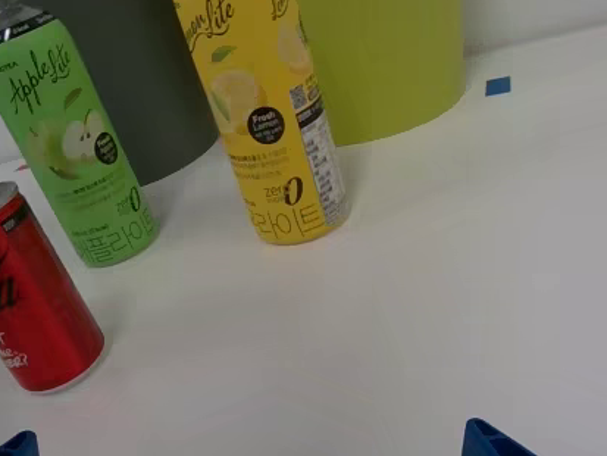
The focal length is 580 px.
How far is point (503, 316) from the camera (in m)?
0.254
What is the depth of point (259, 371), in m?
0.276
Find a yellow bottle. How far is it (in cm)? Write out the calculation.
Location: (235, 3)
Endpoints: (196, 64), (305, 34)
Size in pixels = √((305 − 196)² + (64 − 34)²) = 113 px
Real size ≈ 6.1 cm
Depth = focal length × real size ÷ size in pixels = 580 × 6.1 ÷ 113 = 31.3 cm
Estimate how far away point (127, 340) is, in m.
0.334
